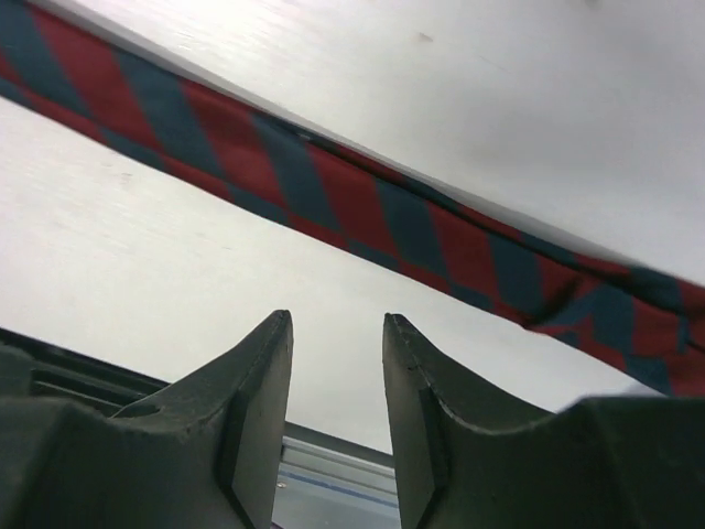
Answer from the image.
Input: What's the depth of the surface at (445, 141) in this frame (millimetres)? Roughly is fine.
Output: 193
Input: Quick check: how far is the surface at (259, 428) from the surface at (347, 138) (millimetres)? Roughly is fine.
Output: 135
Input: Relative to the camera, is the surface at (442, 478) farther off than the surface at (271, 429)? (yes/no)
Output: no
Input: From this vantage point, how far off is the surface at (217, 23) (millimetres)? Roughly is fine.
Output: 169
